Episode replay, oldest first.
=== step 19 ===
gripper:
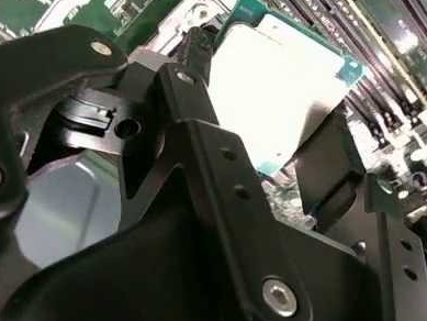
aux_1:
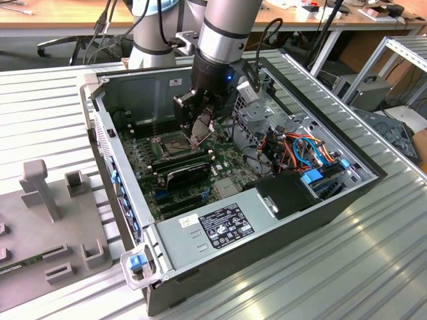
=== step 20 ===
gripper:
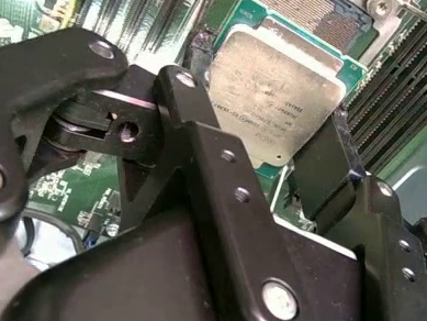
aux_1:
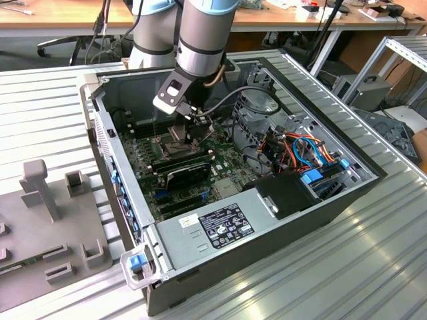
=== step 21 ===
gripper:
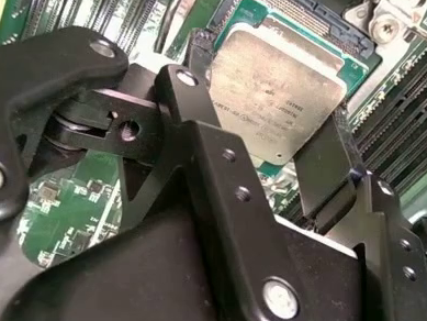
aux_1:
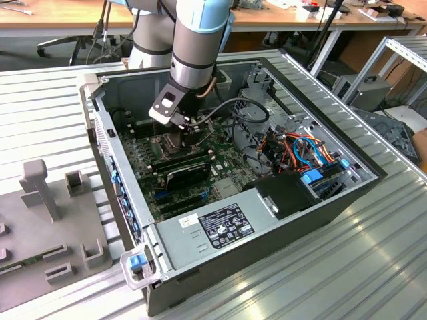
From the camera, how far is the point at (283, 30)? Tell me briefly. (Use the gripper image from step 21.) Looks like 141 millimetres.
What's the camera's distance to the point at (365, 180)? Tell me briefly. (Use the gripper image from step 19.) Close to 128 millimetres.
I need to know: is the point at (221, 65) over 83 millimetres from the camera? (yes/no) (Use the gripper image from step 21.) Yes.
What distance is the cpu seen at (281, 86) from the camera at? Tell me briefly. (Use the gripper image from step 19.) Approximately 145 millimetres.
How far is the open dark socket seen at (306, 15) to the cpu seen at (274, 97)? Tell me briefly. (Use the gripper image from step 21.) Around 28 millimetres, point to point.
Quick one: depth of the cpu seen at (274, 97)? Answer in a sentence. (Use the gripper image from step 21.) The cpu seen at (274, 97) sits about 147 millimetres away.
